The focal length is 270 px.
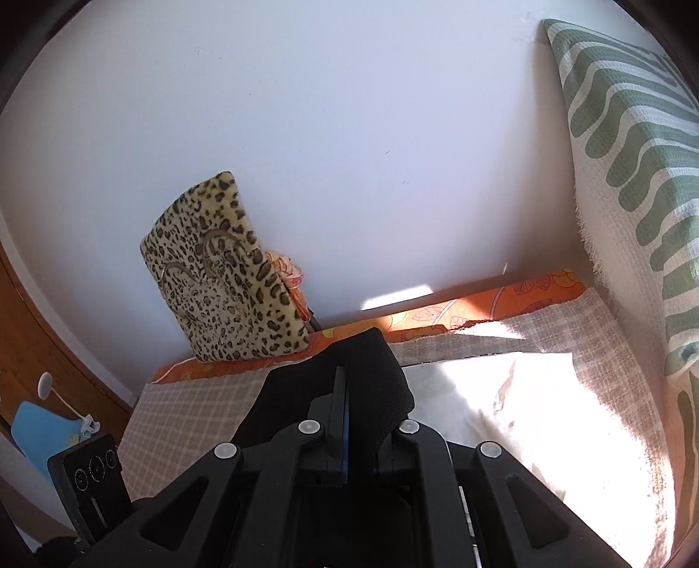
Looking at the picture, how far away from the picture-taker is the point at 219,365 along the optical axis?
22.49 inches

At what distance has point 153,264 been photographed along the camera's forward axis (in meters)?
0.502

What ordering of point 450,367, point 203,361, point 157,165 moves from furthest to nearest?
1. point 203,361
2. point 157,165
3. point 450,367

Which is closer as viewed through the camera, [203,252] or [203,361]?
[203,252]

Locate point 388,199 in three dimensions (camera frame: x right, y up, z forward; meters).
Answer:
(0.058, 0.167, 0.403)

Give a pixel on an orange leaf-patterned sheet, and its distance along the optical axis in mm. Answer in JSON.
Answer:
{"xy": [503, 302], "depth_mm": 374}

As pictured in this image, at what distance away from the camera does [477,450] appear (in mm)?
66

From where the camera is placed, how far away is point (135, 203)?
1.445 ft

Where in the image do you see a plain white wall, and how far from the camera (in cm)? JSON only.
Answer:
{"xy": [306, 131], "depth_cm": 34.0}

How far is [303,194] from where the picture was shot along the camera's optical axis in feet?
1.353

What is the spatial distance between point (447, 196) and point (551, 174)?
0.634ft

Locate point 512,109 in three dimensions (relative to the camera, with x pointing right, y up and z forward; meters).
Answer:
(0.233, 0.283, 0.262)

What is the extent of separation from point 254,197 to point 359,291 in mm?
271

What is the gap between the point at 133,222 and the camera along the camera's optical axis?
1.562 feet

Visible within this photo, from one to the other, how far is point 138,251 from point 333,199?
54.9 cm

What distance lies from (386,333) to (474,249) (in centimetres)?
21.6

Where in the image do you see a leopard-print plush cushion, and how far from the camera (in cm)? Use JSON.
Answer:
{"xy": [223, 271], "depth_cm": 44.9}

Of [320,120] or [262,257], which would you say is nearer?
[320,120]

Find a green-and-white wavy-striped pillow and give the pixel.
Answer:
(634, 175)

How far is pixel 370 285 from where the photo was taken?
527mm

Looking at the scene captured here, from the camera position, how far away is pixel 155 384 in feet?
2.186
